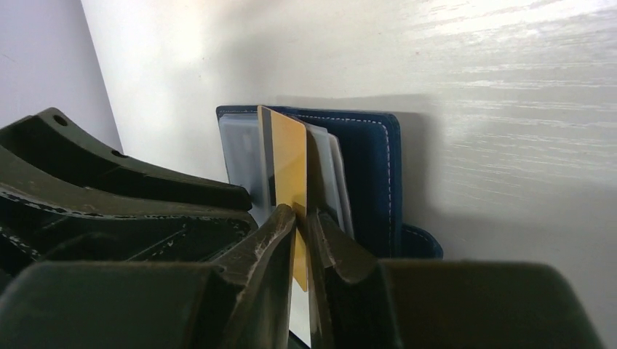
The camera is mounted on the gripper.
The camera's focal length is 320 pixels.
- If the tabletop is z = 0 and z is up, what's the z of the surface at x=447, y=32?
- approx. 0mm
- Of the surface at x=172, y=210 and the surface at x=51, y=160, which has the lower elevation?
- the surface at x=172, y=210
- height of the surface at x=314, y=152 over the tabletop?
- approx. 19mm
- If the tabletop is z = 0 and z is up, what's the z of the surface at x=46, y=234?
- approx. 116mm
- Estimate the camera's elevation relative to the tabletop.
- approx. 103mm
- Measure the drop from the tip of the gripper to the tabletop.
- approx. 21mm
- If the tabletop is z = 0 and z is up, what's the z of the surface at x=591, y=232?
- approx. 0mm
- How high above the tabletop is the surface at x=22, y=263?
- approx. 127mm
